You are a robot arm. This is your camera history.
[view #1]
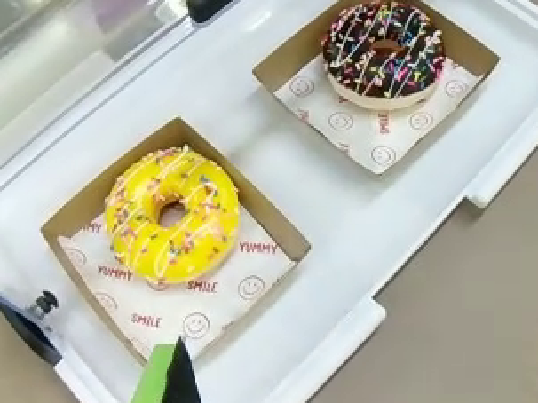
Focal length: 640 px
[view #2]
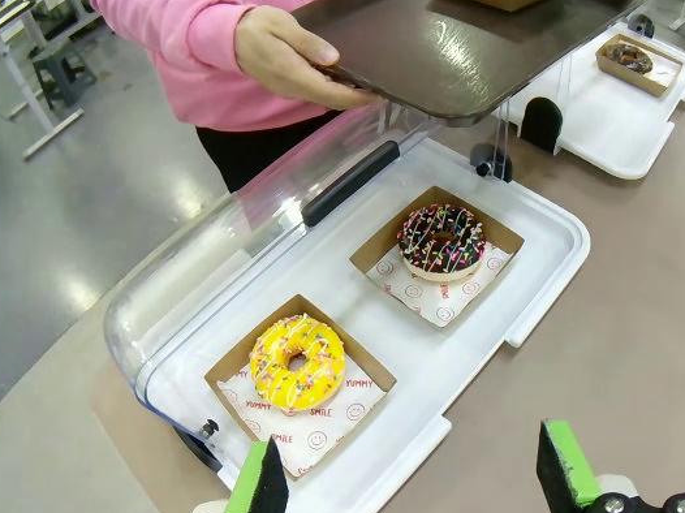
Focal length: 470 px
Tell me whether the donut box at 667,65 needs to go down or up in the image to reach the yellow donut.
down
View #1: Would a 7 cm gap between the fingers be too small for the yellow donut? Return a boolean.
True
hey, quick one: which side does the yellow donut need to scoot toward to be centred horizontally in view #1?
right
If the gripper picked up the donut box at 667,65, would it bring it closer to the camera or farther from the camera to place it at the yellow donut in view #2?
closer
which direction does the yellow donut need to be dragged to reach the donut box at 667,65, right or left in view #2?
right
